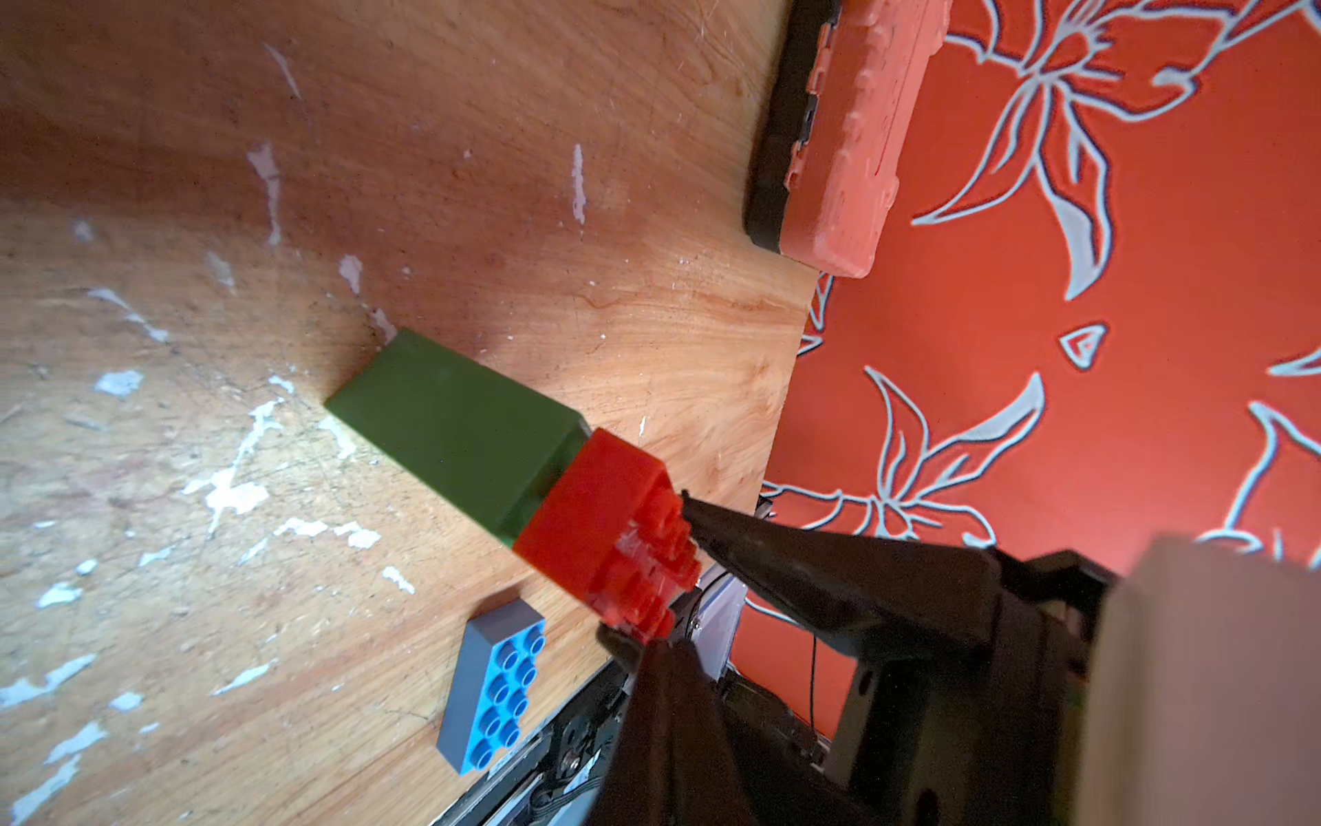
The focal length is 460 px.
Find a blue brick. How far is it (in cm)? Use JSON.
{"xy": [506, 634], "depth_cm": 20.7}
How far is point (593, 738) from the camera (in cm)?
33.9
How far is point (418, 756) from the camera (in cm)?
20.8
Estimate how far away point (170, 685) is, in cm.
12.1
